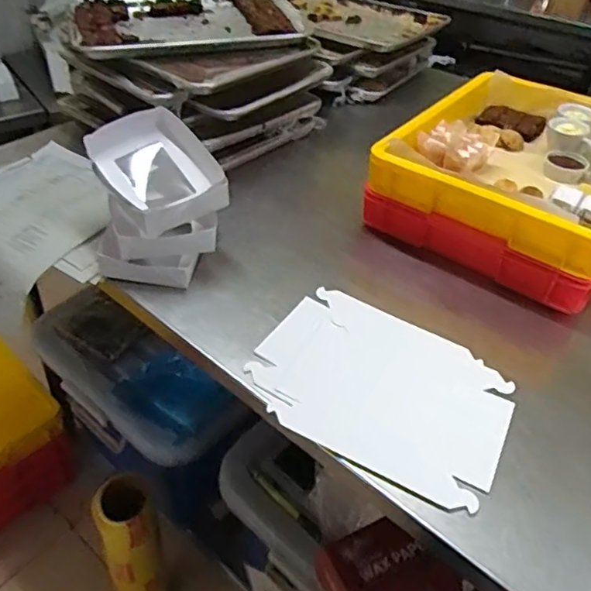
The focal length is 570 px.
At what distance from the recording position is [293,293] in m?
0.810

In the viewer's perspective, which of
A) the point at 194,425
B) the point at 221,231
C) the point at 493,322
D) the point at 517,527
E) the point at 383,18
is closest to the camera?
the point at 517,527

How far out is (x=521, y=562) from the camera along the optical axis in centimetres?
55.9

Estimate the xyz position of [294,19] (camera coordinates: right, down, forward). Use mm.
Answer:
(-2, -573, 1149)

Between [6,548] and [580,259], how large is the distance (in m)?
1.357

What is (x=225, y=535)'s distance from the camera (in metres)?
1.314

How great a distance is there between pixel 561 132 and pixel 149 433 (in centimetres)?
88.2

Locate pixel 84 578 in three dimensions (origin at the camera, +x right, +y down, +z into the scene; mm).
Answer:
(-492, 657, 1337)

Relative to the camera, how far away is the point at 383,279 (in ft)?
2.777

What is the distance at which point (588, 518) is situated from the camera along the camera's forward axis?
1.952ft

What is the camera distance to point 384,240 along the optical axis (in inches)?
36.30

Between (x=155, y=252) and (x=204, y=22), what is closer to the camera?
(x=155, y=252)

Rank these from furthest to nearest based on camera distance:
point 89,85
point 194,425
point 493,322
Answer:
point 89,85
point 194,425
point 493,322

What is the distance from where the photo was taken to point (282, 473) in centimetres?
95.7

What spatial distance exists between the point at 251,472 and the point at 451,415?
1.370 feet

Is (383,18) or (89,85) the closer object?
(89,85)

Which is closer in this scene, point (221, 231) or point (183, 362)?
point (221, 231)

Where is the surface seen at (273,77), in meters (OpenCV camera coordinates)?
(-0.042, -0.405, 1.034)

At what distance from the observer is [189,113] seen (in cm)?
98.1

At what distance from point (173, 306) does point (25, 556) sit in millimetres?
950

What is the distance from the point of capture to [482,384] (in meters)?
0.697

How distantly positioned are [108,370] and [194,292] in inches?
14.43

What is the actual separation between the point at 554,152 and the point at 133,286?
0.729 metres
